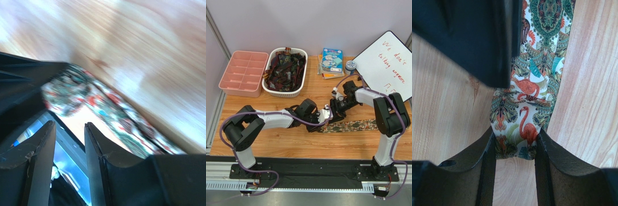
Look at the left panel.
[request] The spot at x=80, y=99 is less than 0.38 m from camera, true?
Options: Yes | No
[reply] Yes
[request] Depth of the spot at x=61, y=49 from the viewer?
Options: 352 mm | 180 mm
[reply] 180 mm
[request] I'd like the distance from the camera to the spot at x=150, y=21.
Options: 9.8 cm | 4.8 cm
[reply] 9.8 cm
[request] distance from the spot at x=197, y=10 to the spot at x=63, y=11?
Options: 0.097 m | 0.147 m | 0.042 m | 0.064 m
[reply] 0.097 m
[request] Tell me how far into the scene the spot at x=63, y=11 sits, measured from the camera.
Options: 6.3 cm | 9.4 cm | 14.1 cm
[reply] 14.1 cm
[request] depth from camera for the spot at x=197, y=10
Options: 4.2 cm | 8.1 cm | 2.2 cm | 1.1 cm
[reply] 8.1 cm
